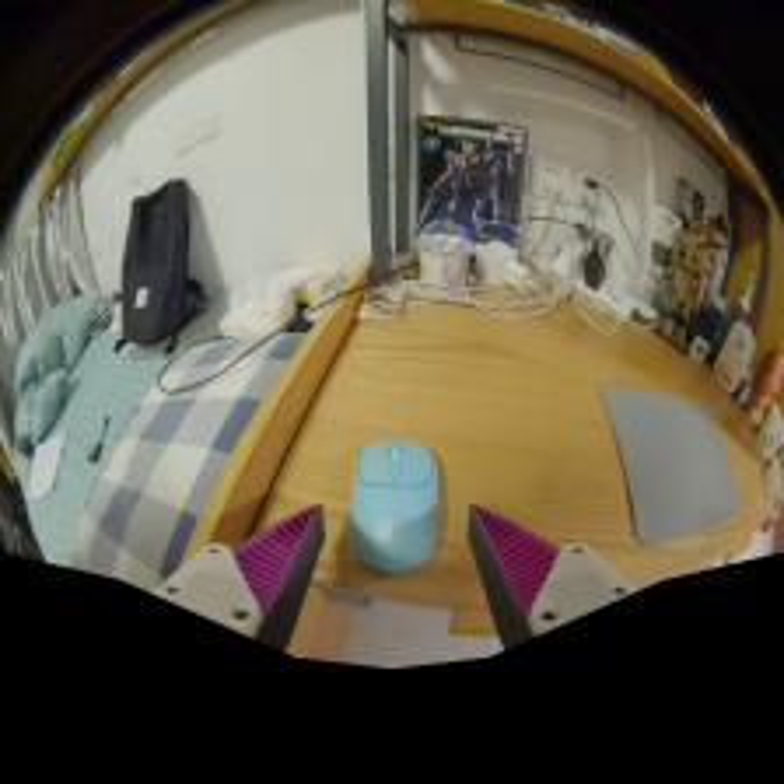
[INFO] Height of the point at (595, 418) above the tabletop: 0.0 centimeters
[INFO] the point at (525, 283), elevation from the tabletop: 2.5 centimeters
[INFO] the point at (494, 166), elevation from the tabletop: 21.2 centimeters
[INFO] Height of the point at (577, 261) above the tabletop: 7.6 centimeters
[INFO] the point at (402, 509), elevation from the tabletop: 3.3 centimeters
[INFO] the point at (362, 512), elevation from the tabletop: 3.0 centimeters
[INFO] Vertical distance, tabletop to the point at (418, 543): 2.6 centimeters
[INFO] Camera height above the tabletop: 23.1 centimeters
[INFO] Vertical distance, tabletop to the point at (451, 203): 12.8 centimeters
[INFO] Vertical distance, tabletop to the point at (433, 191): 15.0 centimeters
